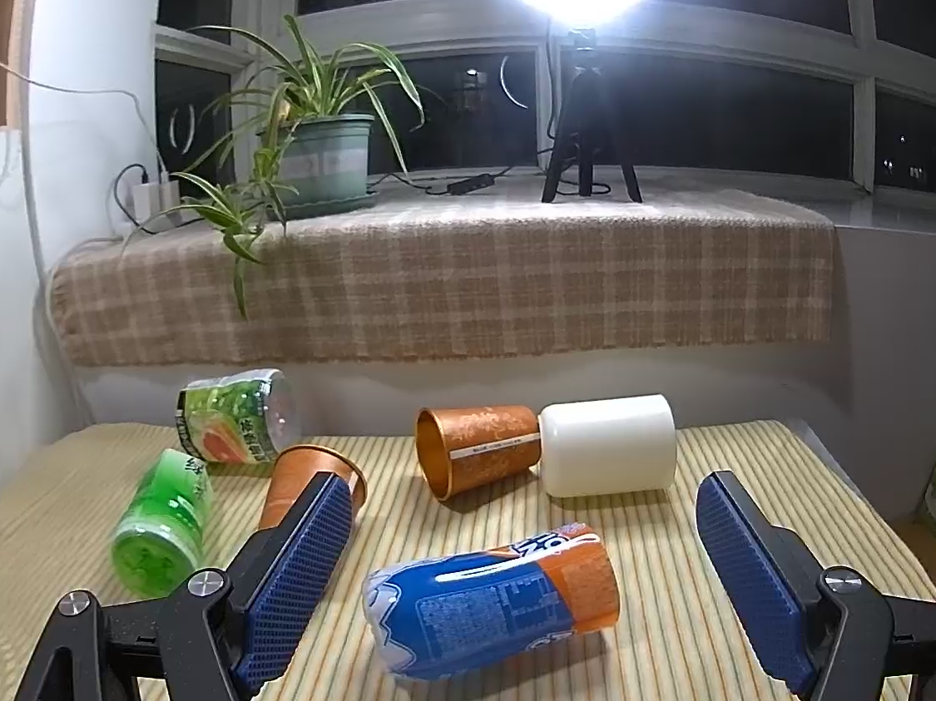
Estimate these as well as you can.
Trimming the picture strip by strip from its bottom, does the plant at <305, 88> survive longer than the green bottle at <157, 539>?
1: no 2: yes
2
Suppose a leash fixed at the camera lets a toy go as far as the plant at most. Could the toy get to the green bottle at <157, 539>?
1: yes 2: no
1
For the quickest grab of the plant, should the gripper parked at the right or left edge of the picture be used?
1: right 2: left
2
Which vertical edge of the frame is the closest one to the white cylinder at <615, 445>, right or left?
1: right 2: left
1
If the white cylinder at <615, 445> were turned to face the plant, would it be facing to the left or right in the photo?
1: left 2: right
1
